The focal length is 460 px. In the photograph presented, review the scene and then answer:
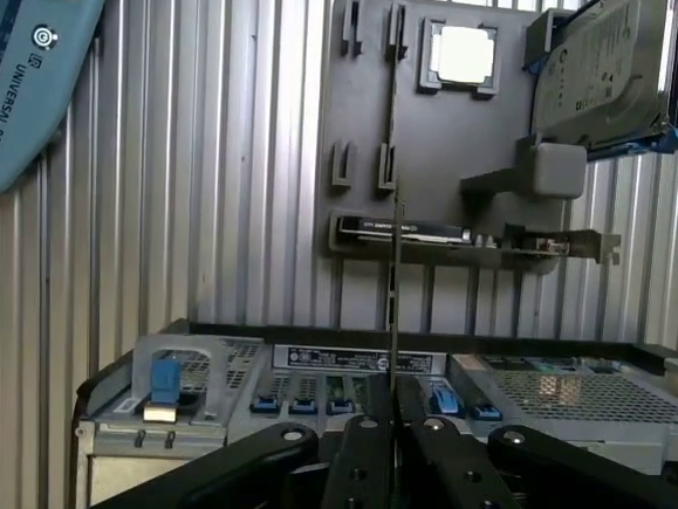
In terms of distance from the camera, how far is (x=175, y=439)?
0.734 ft

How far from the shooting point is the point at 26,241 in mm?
379

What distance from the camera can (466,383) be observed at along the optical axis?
0.321 m

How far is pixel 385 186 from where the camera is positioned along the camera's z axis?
360 millimetres

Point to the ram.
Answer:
[394,250]

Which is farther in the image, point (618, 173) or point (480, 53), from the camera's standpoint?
point (618, 173)

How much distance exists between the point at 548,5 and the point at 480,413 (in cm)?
34.4

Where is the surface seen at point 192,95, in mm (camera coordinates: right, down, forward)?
(-119, -129, 376)

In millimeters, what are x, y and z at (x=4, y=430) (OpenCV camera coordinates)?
(-279, 146, 387)

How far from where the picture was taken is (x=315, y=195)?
386 mm

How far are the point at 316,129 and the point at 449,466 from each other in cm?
33.1

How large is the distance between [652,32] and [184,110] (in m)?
0.326

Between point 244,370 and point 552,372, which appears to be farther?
point 552,372

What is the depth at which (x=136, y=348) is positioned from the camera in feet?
0.824

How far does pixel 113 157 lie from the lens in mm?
377

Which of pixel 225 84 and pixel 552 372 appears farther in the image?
pixel 225 84

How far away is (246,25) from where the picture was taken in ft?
1.232

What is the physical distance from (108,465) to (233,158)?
0.789 ft
